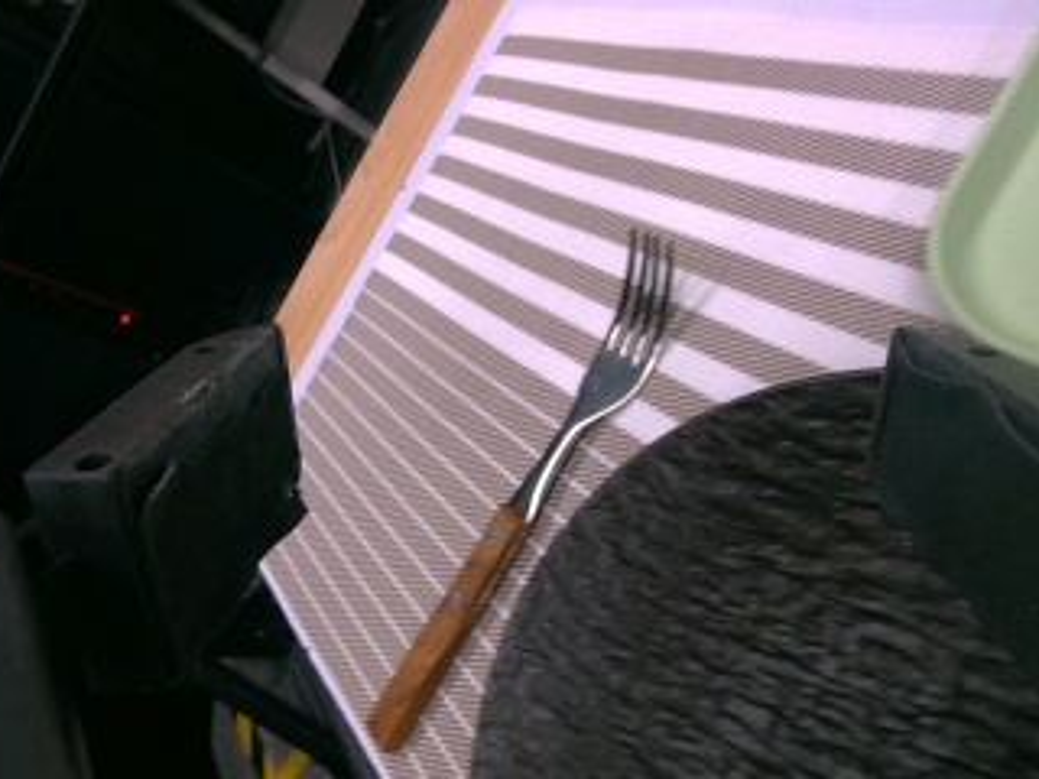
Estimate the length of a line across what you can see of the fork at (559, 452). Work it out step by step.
Actual size ≈ 20.0 cm
Opposite edges: (404, 742), (670, 247)
Apparent size = √((670 − 404)² + (742 − 247)²) = 562 px
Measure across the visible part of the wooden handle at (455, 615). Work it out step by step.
Actual size ≈ 9.7 cm
Opposite edges: (378, 742), (518, 515)
Apparent size = √((518 − 378)² + (742 − 515)²) = 267 px
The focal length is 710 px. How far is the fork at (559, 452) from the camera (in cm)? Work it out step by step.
Depth = focal length × actual size ÷ apparent size = 710 × 20.0 ÷ 562 = 25.3 cm
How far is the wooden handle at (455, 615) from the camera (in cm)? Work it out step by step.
Depth = focal length × actual size ÷ apparent size = 710 × 9.7 ÷ 267 = 25.8 cm
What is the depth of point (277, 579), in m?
0.340
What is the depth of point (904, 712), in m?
0.151
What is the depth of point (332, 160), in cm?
165.0
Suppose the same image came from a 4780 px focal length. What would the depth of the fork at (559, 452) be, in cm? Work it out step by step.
Depth = focal length × actual size ÷ apparent size = 4780 × 20.0 ÷ 562 = 170.1 cm
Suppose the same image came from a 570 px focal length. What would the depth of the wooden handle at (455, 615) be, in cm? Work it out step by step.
Depth = focal length × actual size ÷ apparent size = 570 × 9.7 ÷ 267 = 20.7 cm
